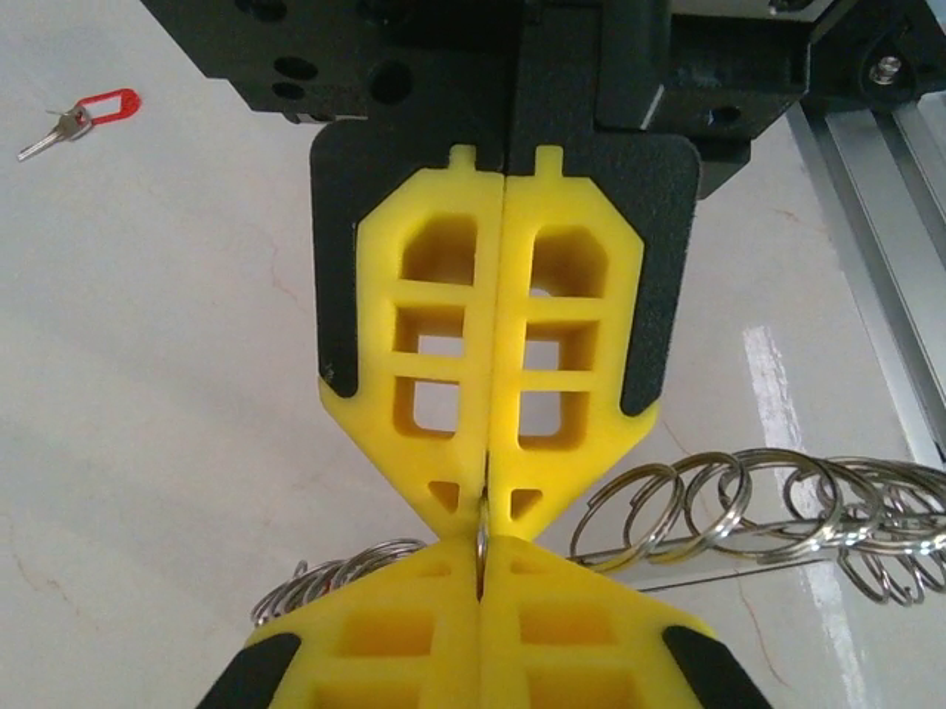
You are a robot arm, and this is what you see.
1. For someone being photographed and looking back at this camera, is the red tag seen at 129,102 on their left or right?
Right.
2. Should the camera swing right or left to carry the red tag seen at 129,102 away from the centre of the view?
Right.
